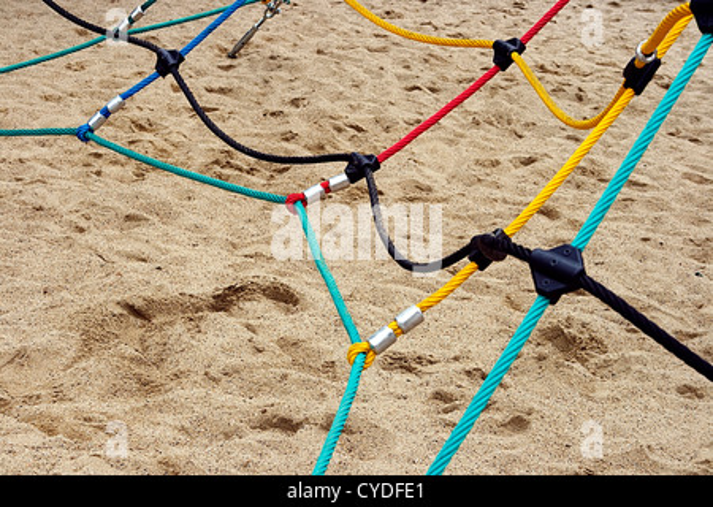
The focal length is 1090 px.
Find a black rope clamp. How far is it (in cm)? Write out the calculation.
Pixel: (556, 271)
Edge pixels: (536, 289), (580, 251)
Size in pixels = sqrt((580 - 536)**2 + (289 - 251)**2) = 58 px
Real size ~ 6.0 cm
Distance from the camera = focal length * real size / size in pixels = 1090 * 6.0 / 58 = 112.8 cm
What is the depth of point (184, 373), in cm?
134.9
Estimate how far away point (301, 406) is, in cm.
131.2
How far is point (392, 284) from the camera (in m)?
1.582
